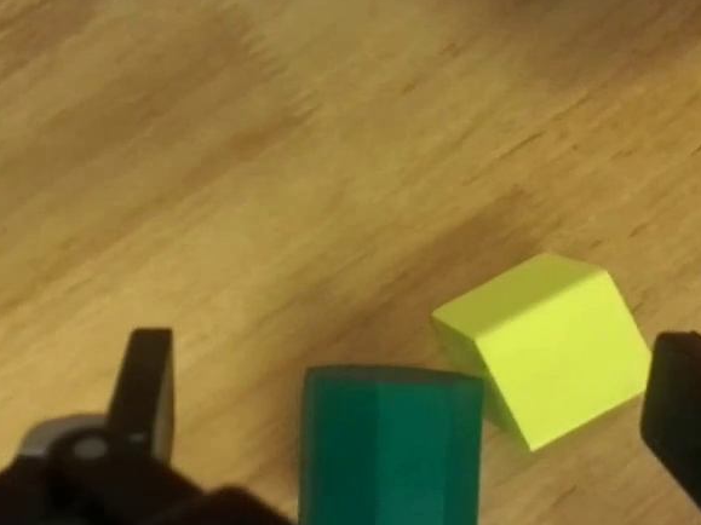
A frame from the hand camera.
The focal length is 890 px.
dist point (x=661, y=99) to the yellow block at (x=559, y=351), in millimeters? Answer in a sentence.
In the real scene, point (x=661, y=99) and the yellow block at (x=559, y=351) are separated by 80 mm, point to point.
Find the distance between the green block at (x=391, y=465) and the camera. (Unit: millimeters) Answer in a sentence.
In this image, the depth of the green block at (x=391, y=465) is roughly 186 mm.
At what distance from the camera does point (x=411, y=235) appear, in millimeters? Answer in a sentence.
Relative to the camera, point (x=411, y=235) sits at a depth of 224 mm.
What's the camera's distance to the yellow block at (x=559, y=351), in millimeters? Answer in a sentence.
Along the camera's viewing axis, the yellow block at (x=559, y=351) is 199 mm out.
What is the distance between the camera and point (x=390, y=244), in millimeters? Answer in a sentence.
In this image, the depth of point (x=390, y=244) is roughly 223 mm.
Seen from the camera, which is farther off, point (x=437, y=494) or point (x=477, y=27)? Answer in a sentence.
Of point (x=437, y=494) and point (x=477, y=27), the camera is farther from point (x=477, y=27).
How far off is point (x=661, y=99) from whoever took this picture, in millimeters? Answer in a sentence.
Point (x=661, y=99) lies at roughly 238 mm from the camera.
